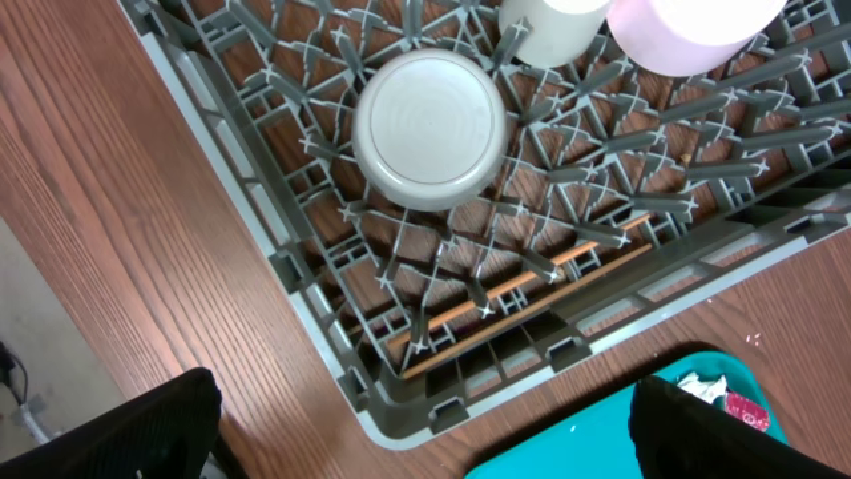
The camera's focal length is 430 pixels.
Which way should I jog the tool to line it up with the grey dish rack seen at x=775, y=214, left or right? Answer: Right, I think.
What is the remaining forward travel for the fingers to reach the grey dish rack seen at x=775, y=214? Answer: 0.233 m ahead.
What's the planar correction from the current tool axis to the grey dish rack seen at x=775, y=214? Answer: Shift 0.267 m right and 0.054 m down.
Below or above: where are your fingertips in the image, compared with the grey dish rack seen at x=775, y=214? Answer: The fingertips appear below the grey dish rack seen at x=775, y=214 in the image.
